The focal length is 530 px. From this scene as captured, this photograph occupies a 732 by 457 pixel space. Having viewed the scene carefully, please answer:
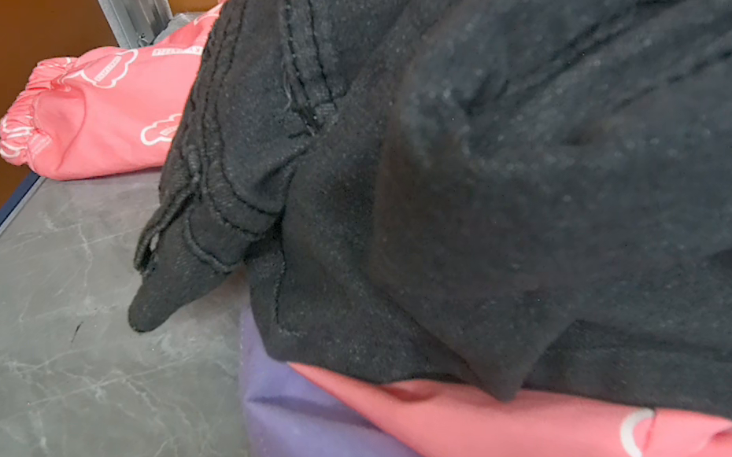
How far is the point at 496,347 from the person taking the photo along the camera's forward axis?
0.119m

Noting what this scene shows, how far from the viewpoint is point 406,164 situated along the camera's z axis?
8.3 cm

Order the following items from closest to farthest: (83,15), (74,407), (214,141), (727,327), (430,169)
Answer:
(430,169), (727,327), (214,141), (74,407), (83,15)

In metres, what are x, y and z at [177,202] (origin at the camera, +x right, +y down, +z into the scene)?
(-0.059, -0.008, 0.163)

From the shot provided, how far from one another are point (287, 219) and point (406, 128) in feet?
0.242

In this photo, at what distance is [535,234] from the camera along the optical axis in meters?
0.082

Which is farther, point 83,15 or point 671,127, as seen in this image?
point 83,15

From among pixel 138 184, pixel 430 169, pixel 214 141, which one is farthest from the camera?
pixel 138 184

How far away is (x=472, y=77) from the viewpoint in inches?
3.30

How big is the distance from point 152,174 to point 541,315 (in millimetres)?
240

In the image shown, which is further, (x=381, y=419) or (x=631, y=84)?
(x=381, y=419)

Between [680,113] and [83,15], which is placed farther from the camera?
[83,15]

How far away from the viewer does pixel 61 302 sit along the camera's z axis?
24.3 cm

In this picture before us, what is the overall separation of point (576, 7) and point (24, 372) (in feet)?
0.791

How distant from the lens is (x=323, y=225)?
0.448 ft

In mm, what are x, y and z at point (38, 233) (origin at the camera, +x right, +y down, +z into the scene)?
(-173, 2, 275)

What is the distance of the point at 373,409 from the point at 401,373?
12 millimetres

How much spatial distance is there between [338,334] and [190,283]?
0.051 m

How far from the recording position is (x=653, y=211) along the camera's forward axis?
8.4 centimetres

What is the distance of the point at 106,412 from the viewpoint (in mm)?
205

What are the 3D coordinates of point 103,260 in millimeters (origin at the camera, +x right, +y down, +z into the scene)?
(-129, 15, 257)

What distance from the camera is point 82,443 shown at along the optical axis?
0.198 m
